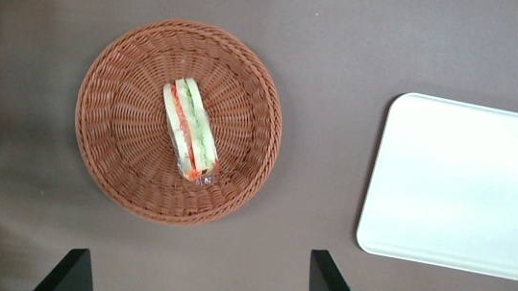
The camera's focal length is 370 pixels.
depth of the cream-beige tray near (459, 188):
59.1 centimetres
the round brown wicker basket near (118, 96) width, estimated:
29.5 centimetres
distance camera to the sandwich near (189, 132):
49.3 centimetres
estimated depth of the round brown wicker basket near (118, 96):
56.5 centimetres
